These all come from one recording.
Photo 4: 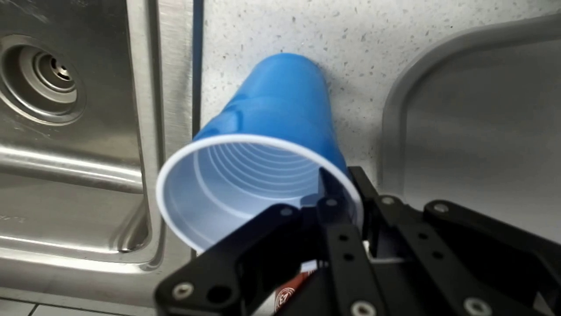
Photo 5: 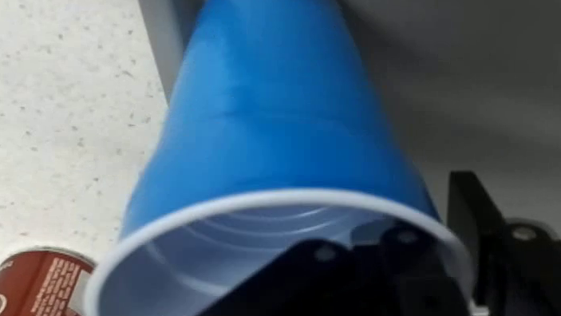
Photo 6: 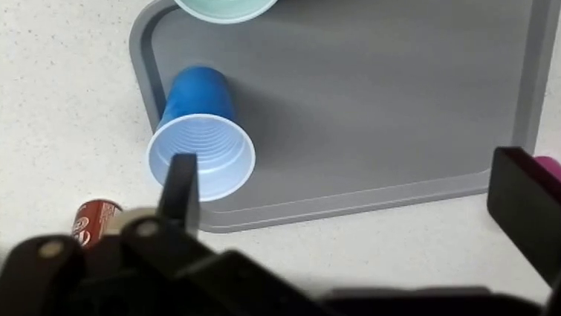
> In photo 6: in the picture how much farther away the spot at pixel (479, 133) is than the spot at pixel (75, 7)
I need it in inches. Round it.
6
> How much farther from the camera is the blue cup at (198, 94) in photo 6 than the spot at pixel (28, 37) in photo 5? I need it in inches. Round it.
10
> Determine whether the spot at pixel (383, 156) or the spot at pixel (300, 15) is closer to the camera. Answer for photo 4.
spot at pixel (300, 15)
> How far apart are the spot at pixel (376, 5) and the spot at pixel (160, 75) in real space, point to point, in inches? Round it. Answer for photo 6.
9
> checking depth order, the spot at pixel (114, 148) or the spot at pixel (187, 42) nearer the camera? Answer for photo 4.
spot at pixel (187, 42)
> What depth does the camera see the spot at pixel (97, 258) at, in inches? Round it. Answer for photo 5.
12
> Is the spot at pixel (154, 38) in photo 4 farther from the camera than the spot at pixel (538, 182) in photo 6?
Yes.
